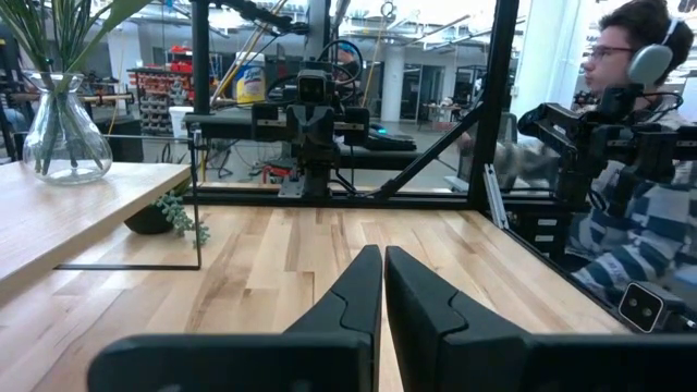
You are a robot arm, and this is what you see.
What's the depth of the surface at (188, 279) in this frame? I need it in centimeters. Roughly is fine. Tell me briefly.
Along the camera's viewing axis, the surface at (188, 279) is 45 cm out.
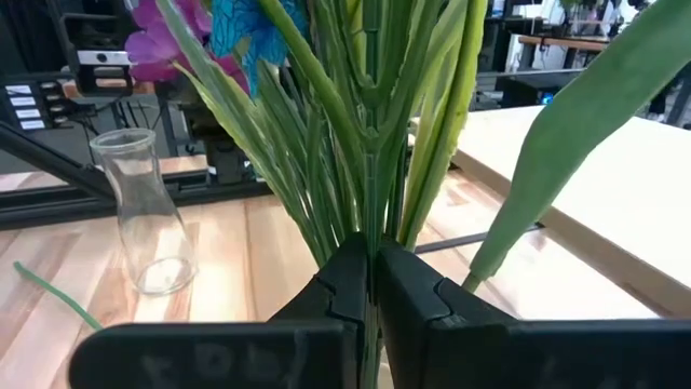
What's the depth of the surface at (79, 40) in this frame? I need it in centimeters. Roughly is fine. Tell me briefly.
Along the camera's viewing axis, the surface at (79, 40) is 25 cm out.
